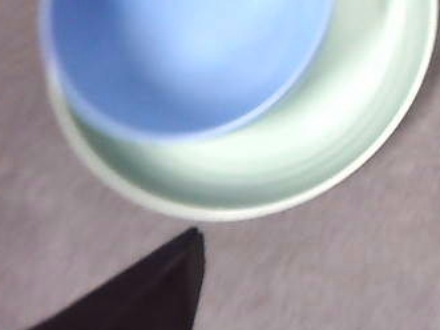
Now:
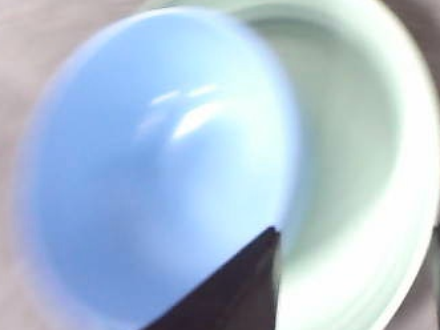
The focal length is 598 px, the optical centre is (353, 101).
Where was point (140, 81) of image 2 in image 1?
out of view
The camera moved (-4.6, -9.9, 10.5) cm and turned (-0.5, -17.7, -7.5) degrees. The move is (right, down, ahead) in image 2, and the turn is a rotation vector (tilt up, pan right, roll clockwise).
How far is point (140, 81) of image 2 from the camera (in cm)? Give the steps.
Match in image 1: out of view, so can't triangulate
Depth ≈ 28.7 cm
